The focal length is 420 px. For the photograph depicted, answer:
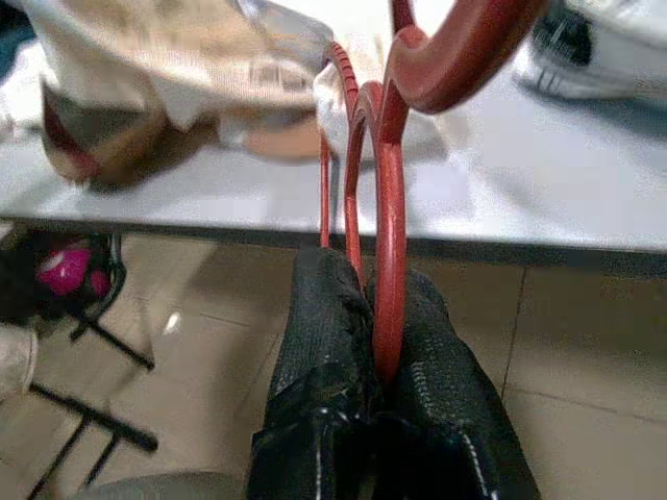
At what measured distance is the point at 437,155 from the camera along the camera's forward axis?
0.682 ft

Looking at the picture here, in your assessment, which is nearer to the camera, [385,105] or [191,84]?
[385,105]

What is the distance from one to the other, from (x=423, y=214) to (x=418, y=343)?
13.1 centimetres

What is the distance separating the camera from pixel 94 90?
0.832 feet

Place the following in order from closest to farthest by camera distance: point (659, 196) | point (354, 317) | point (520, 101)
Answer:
point (354, 317) < point (659, 196) < point (520, 101)

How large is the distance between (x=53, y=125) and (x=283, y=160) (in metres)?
0.163

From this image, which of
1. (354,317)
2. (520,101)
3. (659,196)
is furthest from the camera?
(520,101)

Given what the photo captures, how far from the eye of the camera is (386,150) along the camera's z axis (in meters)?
0.070

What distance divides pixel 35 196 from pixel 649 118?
0.431m

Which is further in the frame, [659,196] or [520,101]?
[520,101]

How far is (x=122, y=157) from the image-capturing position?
0.296 metres

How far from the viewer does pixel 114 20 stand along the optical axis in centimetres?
22.1

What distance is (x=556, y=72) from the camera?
0.179 meters

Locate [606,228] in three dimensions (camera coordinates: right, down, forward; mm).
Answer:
(98, -8, 150)

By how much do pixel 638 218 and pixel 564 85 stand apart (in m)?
0.067

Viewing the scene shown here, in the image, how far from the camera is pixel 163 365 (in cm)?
112.7

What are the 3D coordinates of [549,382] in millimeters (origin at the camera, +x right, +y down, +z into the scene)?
(398, 243, 772)

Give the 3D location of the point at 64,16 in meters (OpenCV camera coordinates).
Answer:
(-0.135, -0.117, 0.208)

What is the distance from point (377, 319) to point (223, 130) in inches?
9.81

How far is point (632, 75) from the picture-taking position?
0.149 m

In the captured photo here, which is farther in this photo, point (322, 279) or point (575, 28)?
point (575, 28)

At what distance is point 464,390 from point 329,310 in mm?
22

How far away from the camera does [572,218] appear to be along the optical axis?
0.518 ft
